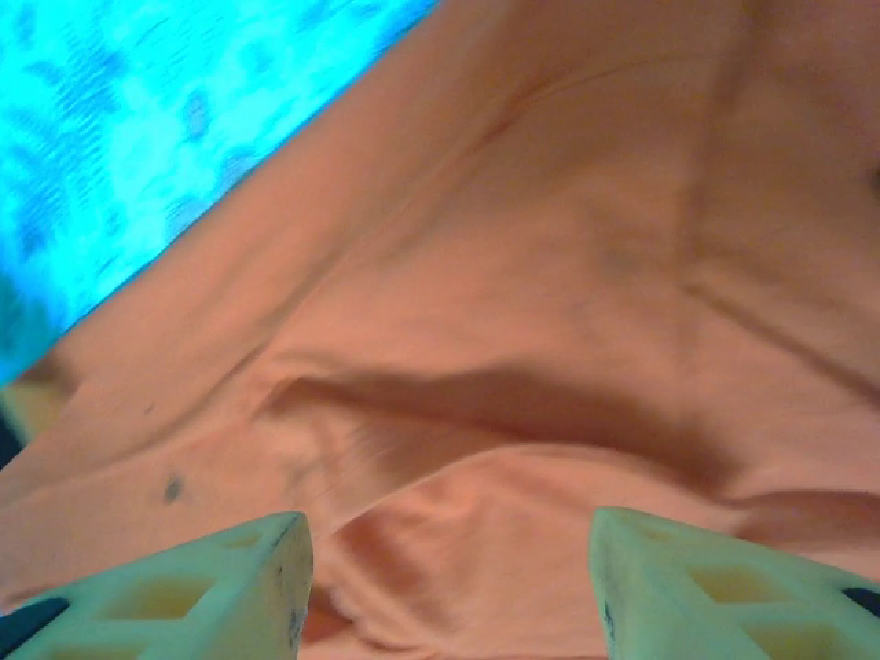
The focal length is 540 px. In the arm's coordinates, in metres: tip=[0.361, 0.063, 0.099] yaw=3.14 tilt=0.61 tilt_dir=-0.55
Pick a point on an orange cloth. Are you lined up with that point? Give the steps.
Orange cloth: pixel (557, 275)
Spot straight below the gripper: (586, 411)
Error right in the picture ≈ -0.009 m
Error up in the picture ≈ 0.041 m
Picture right, in the arm's axes = (cos(yaw), sin(yaw)) = (cos(3.14), sin(3.14)) = (-1.000, 0.002)
Picture up, in the arm's axes = (-sin(yaw), cos(yaw)) = (-0.002, -1.000)
Move = error right * picture right + error up * picture up = -0.009 * (-1.000, 0.002) + 0.041 * (-0.002, -1.000) = (0.009, -0.041) m
New position = tip + move = (0.361, 0.063) + (0.009, -0.041) = (0.370, 0.022) m
Distance to move = sqrt(0.009^2 + (-0.041)^2) = 0.042 m
Lined up (within 0.02 m)? 0.042 >= 0.02, so no
